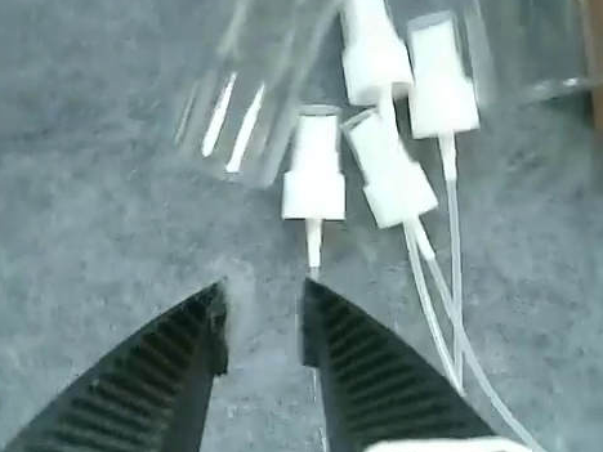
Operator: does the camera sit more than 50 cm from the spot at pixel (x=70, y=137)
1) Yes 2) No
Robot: 2
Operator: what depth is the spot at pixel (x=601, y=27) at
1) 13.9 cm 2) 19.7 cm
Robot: 2
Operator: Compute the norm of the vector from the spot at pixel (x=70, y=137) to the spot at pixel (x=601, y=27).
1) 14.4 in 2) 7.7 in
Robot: 2
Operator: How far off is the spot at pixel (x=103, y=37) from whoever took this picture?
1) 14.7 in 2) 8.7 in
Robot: 2
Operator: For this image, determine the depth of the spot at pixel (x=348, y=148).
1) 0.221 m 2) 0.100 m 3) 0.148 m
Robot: 1
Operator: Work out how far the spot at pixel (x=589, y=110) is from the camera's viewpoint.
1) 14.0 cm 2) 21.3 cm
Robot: 2
